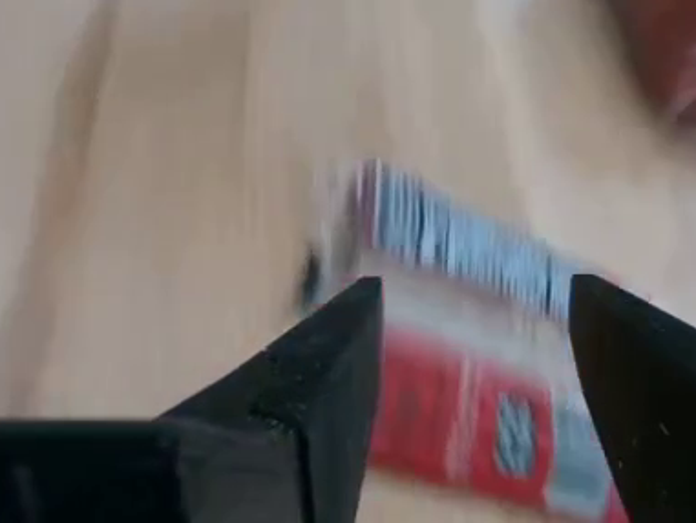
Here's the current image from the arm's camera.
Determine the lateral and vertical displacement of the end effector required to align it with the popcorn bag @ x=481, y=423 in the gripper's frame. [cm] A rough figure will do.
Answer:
right: 1 cm; down: 8 cm
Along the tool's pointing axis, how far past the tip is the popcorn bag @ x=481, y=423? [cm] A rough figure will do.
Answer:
6 cm
